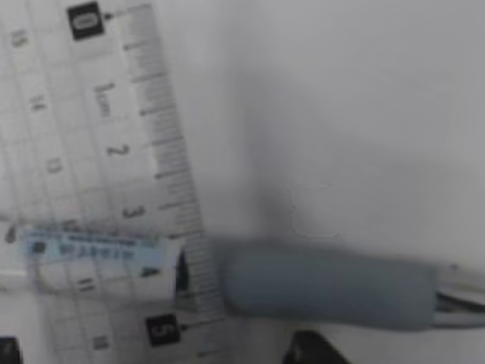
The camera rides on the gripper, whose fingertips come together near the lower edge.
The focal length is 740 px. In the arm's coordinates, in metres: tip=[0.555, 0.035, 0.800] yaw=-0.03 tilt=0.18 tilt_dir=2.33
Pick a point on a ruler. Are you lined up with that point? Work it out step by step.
Ruler: pixel (120, 273)
Going straight down, the gripper lands at: (151, 341)
Gap right in the image ≈ -0.004 m
Gap up in the image ≈ 0.014 m
Image right, in the arm's axes = (cos(yaw), sin(yaw)) = (cos(-0.03), sin(-0.03)) = (1.000, -0.030)
Image up, in the arm's axes = (-sin(yaw), cos(yaw)) = (0.030, 1.000)
Move = gap right · image right + gap up · image up = -0.004 · (1.000, -0.030) + 0.014 · (0.030, 1.000) = (-0.004, 0.014) m
New position = tip + move = (0.555, 0.035) + (-0.004, 0.014) = (0.551, 0.049) m
Distance to move = √((-0.004)² + 0.014²) = 0.015 m
Lined up (within 0.02 m)? 0.015 < 0.02, so yes
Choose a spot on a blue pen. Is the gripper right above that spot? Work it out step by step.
Blue pen: pixel (91, 267)
Going straight down, the gripper lands at: (151, 341)
Gap right in the image ≈ -0.009 m
Gap up in the image ≈ 0.015 m
Image right, in the arm's axes = (cos(yaw), sin(yaw)) = (cos(-0.03), sin(-0.03)) = (1.000, -0.030)
Image up, in the arm's axes = (-sin(yaw), cos(yaw)) = (0.030, 1.000)
Move = gap right · image right + gap up · image up = -0.009 · (1.000, -0.030) + 0.015 · (0.030, 1.000) = (-0.009, 0.015) m
New position = tip + move = (0.555, 0.035) + (-0.009, 0.015) = (0.546, 0.050) m
Distance to move = √((-0.009)² + 0.015²) = 0.017 m
Lined up (within 0.02 m)? 0.017 < 0.02, so yes
